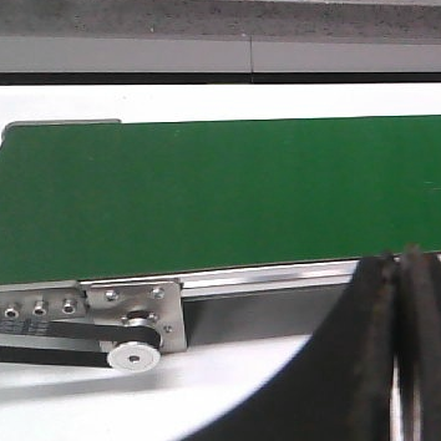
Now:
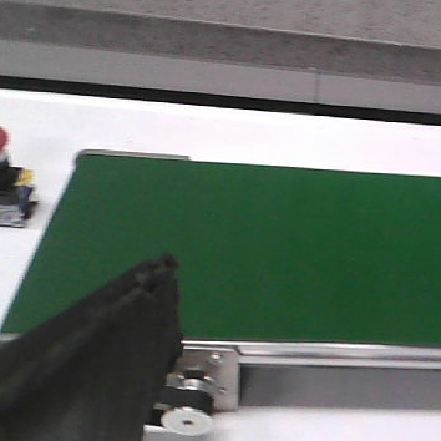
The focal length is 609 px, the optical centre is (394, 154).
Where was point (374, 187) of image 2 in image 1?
[307, 132]
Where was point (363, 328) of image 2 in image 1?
[299, 253]
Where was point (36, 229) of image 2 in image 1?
out of view
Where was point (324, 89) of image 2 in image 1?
[259, 56]
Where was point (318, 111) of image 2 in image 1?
[256, 80]
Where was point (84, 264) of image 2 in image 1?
[19, 221]
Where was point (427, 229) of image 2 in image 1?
[361, 164]
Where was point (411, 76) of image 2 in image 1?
[343, 34]
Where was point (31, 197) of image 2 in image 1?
out of view
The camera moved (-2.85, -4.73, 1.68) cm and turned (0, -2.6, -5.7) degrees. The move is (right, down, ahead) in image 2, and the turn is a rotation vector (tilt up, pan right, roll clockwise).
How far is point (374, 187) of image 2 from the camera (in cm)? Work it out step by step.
Match in image 1: (307, 132)
Lens distortion: small
With the camera's turn undone = (307, 132) rotated by (0, 2.6, 5.7) degrees = (338, 125)
Disparity in y = 125 - 187 = -62 px
Pixels from centre = 125 - 154 = -29 px
Depth = (focal length * move down - pixels from centre * move ahead) / disparity = (609 * (-4.73) - (-29) * 1.68) / (-62) = (-2880.57 - (-48.72)) / (-62) = -2831.85 / (-62) = 45.7 cm
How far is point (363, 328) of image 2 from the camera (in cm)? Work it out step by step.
Match in image 1: (299, 253)
Lens distortion: small
With the camera's turn undone = (299, 253) rotated by (0, 2.6, 5.7) degrees = (318, 244)
Disparity in y = 244 - 328 = -84 px
Pixels from centre = 244 - 154 = 90 px
Depth = (focal length * move down - pixels from centre * move ahead) / disparity = (609 * (-4.73) - 90 * 1.68) / (-84) = (-2880.57 - 151.2) / (-84) = -3031.77 / (-84) = 36.1 cm
